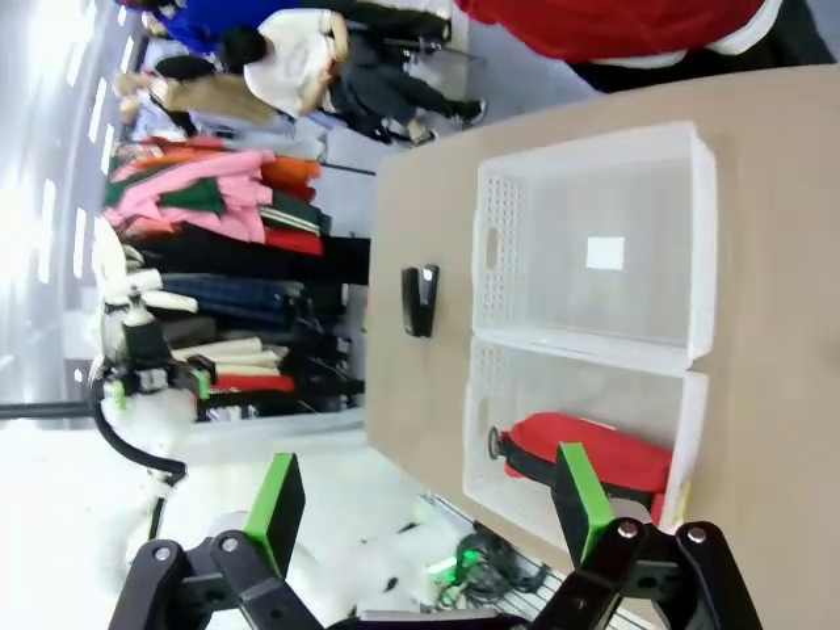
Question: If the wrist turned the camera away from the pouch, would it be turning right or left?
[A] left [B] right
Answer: [A] left

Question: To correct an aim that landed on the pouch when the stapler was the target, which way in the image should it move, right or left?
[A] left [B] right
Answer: [A] left

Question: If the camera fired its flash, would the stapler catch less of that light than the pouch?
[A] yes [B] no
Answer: [A] yes

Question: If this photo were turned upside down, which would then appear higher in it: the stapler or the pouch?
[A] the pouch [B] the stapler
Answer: [A] the pouch

